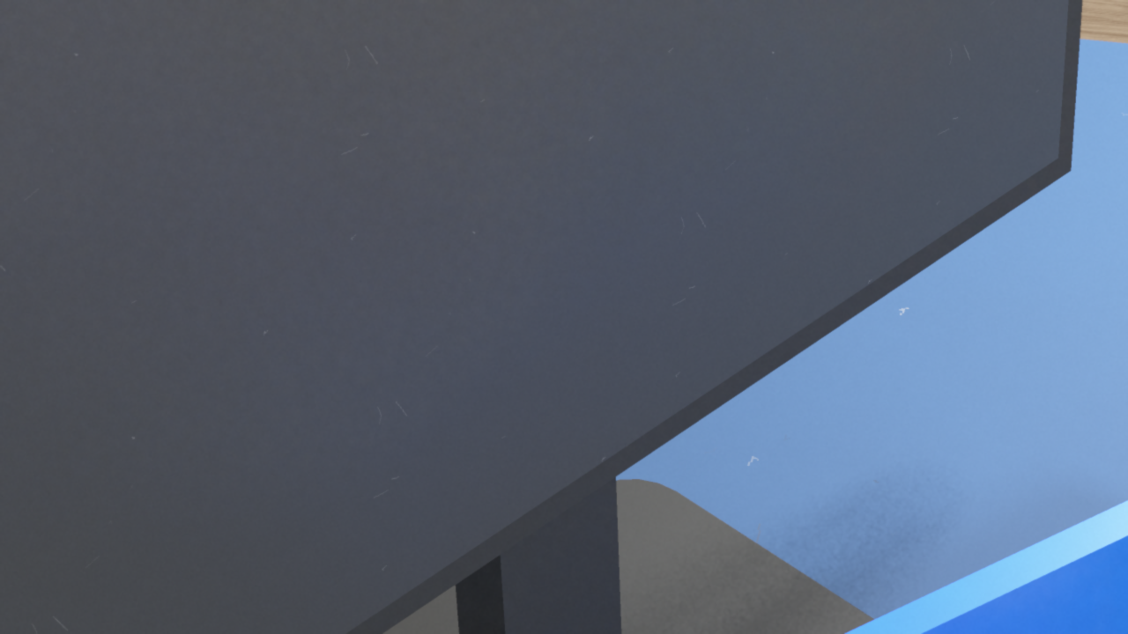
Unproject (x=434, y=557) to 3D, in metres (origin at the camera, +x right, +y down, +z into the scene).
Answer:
(-0.042, 0.078, 1.137)

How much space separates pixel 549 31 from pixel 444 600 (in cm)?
30.8

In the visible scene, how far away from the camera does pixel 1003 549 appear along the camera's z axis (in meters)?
1.322

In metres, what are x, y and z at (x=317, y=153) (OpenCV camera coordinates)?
(-0.071, -0.047, 1.008)

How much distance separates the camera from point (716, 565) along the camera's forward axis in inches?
51.41

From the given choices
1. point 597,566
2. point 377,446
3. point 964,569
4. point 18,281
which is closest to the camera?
point 18,281

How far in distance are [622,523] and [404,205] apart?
1.013ft

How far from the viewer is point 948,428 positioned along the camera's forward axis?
1377 millimetres

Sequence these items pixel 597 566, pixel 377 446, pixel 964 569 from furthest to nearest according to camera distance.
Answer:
1. pixel 964 569
2. pixel 597 566
3. pixel 377 446

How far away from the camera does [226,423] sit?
103.3cm

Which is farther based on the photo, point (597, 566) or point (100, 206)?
point (597, 566)

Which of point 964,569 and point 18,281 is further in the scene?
point 964,569

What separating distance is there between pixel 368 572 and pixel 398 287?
0.348 feet

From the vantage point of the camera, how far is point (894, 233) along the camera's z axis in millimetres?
1248

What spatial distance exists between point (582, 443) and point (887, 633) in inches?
4.91

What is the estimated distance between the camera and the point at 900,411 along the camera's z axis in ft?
4.548

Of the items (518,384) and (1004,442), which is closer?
(518,384)

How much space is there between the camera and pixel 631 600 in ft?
4.242

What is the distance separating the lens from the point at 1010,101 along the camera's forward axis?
126.5 cm

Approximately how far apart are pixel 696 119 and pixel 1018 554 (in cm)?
17.7

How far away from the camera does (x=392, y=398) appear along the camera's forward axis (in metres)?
1.084

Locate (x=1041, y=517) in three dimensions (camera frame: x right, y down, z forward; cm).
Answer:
(18.2, 7.7, 133.5)

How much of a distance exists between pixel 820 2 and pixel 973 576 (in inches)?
7.69
